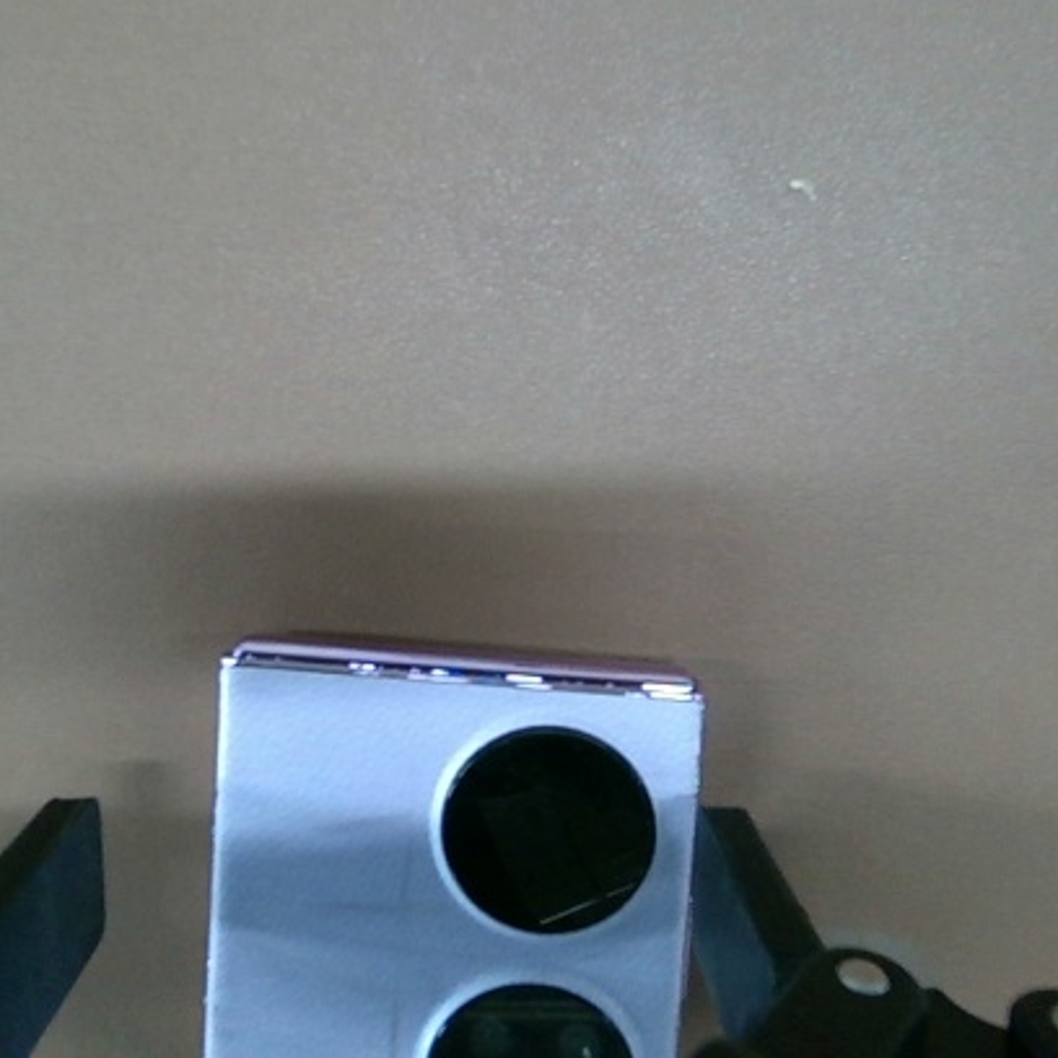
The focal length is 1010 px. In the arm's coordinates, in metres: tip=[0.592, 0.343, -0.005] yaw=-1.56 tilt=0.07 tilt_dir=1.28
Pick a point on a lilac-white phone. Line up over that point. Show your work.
Lilac-white phone: pixel (452, 851)
Spot straight below the gripper: (401, 827)
Offset right in the picture ≈ 0.009 m
Offset up in the picture ≈ 0.003 m
Picture right, in the arm's axes = (cos(yaw), sin(yaw)) = (cos(-1.56), sin(-1.56)) = (0.011, -1.000)
Picture up, in the arm's axes = (-sin(yaw), cos(yaw)) = (1.000, 0.011)
Move = offset right * picture right + offset up * picture up = 0.009 * (0.011, -1.000) + 0.003 * (1.000, 0.011) = (0.003, -0.009) m
Target = tip + move = (0.592, 0.343) + (0.003, -0.009) = (0.595, 0.334) m
Length of the move = sqrt(0.003^2 + (-0.009)^2) = 0.009 m
Lined up before moving (within 0.02 m)? 0.009 < 0.02, so yes
